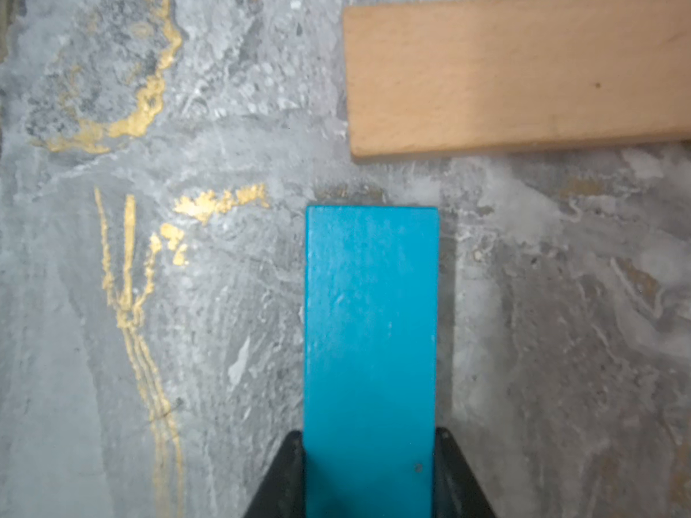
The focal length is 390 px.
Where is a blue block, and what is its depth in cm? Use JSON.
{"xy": [371, 289], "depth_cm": 8.4}
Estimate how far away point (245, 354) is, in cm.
9.8
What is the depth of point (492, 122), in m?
0.083
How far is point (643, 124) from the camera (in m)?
0.084
